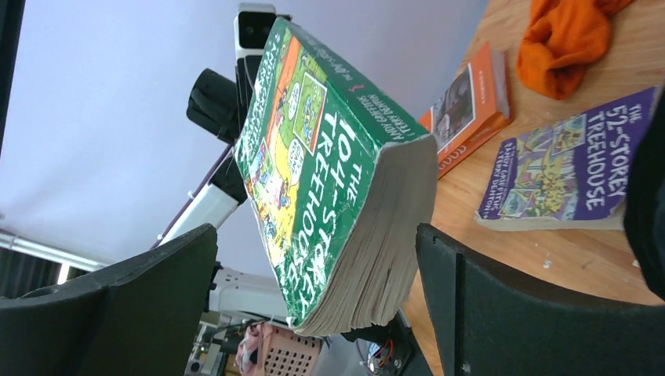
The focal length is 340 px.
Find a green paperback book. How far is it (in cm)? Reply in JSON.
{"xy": [336, 152], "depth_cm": 15.7}
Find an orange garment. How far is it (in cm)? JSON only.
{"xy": [564, 43], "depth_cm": 42.5}
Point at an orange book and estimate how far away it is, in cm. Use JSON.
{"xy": [467, 117], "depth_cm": 58.7}
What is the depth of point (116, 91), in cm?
75.9
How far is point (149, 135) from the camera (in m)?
0.792
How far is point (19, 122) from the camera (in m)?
0.769
